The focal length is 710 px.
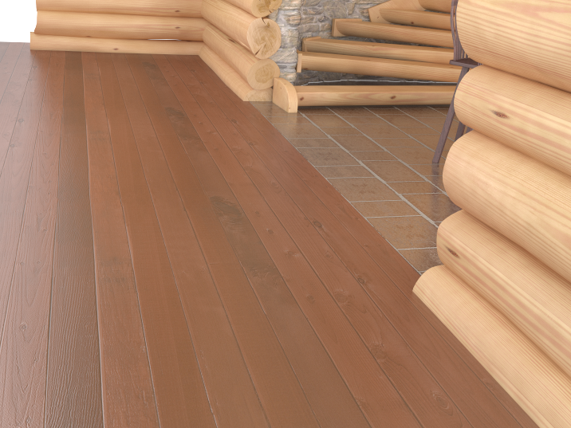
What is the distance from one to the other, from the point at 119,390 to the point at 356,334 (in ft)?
3.63

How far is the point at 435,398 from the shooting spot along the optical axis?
2811 millimetres

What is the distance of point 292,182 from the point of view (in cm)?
525

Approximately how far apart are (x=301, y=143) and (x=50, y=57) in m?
4.70

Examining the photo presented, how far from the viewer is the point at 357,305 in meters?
3.51

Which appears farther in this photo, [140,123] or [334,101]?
[334,101]

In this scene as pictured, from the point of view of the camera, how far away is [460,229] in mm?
3455

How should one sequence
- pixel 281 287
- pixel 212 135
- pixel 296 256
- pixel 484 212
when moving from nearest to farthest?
pixel 484 212 < pixel 281 287 < pixel 296 256 < pixel 212 135

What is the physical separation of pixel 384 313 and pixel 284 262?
0.72m

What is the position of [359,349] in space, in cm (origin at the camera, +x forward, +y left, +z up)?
(312, -33, -60)

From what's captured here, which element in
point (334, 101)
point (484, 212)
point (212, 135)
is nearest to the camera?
point (484, 212)

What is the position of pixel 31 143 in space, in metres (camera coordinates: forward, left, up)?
(5.70, 2.04, 0.56)

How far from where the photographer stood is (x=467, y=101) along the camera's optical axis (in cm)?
329

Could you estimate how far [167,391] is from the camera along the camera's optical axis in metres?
2.74

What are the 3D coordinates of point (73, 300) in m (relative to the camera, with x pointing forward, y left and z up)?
(3.36, 1.01, -0.41)

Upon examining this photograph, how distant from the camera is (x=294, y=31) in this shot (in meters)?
7.63

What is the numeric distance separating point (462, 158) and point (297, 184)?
2.02 m

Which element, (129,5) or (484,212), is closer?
(484,212)

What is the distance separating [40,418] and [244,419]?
736 mm

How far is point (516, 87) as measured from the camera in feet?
9.91

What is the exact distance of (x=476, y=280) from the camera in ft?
10.7

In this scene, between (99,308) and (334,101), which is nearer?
(99,308)

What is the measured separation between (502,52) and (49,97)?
541cm
